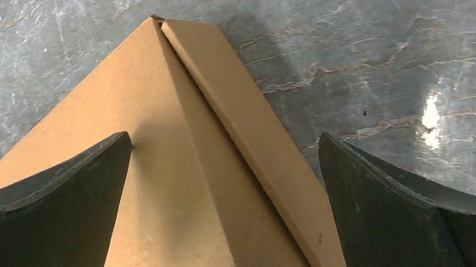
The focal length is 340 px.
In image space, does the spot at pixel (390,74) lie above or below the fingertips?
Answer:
above
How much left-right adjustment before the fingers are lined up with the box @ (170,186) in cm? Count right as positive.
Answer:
-2.2
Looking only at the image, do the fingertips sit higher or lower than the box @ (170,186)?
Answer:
higher
